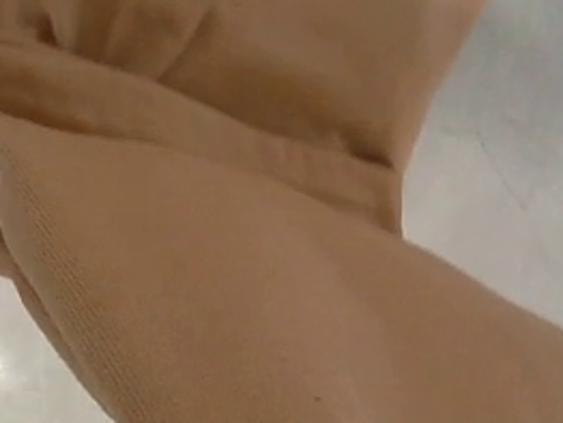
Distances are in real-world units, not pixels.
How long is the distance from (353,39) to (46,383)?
0.486ft

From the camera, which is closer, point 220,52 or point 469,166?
point 220,52

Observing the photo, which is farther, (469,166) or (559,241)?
(559,241)

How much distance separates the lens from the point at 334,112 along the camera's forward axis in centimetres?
28.4

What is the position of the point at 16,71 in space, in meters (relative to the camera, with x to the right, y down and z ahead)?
(-0.064, -0.034, 0.205)

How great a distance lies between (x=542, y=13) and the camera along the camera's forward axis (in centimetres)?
35.7

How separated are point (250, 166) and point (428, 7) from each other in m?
0.09

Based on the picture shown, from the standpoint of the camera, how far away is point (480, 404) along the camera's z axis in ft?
0.52

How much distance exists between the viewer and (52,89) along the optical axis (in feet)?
0.69

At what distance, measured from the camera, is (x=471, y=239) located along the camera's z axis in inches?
15.13

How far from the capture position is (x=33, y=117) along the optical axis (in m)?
0.21

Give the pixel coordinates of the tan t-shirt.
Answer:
[284,325]

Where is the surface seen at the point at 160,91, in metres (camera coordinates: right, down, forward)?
(-0.033, -0.032, 0.232)

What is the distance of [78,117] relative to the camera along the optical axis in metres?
0.22

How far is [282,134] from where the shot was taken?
0.895 feet

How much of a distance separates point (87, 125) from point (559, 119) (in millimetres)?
249

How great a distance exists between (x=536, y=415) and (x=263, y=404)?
9.1cm

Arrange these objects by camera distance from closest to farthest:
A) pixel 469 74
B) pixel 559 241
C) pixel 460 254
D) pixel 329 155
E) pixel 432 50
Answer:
pixel 329 155, pixel 432 50, pixel 469 74, pixel 460 254, pixel 559 241
